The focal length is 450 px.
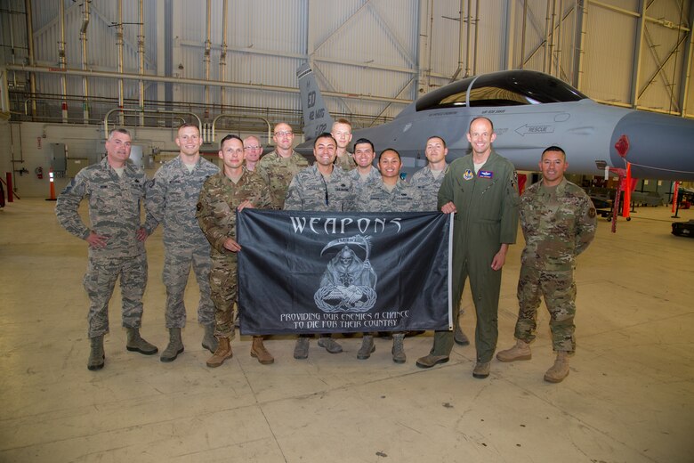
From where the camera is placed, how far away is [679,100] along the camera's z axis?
27922 mm

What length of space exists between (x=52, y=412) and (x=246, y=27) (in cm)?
1939

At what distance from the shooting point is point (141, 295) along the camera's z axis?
4039 mm

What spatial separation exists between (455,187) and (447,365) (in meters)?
1.56

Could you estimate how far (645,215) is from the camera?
17359 millimetres

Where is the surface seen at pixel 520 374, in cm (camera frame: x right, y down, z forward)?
(147, 120, 380)

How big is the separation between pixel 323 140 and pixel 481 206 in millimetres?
1458

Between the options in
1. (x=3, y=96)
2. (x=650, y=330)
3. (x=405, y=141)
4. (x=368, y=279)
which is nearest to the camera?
(x=368, y=279)

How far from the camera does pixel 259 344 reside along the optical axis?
4027 mm

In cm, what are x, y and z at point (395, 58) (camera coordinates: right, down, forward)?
(234, -833, 2170)

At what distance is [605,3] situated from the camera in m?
24.4

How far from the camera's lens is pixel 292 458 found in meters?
2.57

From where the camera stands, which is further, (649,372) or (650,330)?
(650,330)

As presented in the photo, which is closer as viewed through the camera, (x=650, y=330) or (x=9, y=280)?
(x=650, y=330)

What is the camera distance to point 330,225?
3.67m

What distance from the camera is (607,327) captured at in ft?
16.3

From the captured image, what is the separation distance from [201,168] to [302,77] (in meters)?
11.2

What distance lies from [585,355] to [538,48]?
2295 cm

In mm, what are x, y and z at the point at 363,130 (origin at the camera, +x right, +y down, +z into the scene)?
(424, -2600, 11602)

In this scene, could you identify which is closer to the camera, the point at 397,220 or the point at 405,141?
the point at 397,220

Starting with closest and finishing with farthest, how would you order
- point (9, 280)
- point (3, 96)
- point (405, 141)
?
1. point (9, 280)
2. point (405, 141)
3. point (3, 96)

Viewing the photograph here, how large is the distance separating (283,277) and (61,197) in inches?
76.4

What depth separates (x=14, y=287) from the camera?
19.5 ft
